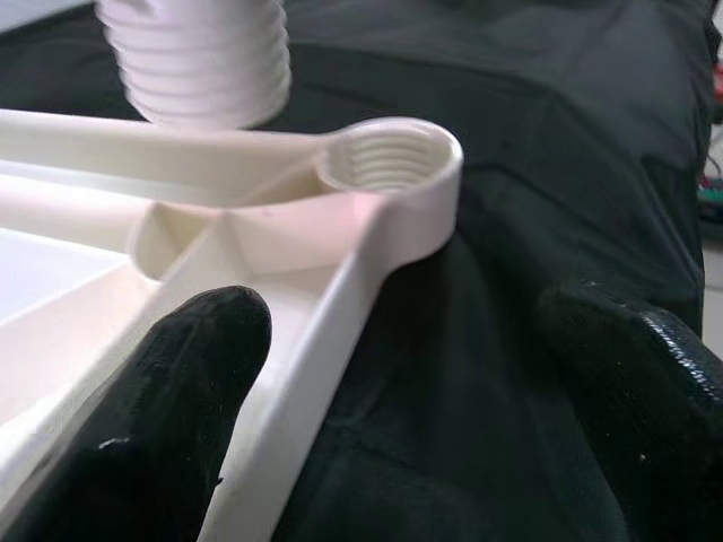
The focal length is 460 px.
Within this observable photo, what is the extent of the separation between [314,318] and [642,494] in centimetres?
10.4

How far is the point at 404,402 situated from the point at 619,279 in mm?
110

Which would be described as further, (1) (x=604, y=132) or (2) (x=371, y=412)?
(1) (x=604, y=132)

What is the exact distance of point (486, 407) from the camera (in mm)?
157

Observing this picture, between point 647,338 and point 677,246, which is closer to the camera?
point 647,338

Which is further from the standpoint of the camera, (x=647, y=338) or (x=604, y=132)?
(x=604, y=132)

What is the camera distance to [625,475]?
0.072m

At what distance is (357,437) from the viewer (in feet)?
0.497

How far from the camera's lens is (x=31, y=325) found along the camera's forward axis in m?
0.171

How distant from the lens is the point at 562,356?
0.091m

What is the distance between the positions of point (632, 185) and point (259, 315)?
22.6 cm

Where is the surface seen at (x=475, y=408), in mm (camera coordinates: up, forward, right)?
(-48, 157, 38)

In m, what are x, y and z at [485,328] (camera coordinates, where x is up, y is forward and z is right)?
(-0.023, 0.180, 0.047)

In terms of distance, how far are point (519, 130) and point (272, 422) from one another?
0.236 meters

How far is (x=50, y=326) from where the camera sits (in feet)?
0.556

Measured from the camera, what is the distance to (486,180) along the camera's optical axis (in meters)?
0.249

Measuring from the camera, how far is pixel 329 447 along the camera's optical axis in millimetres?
149
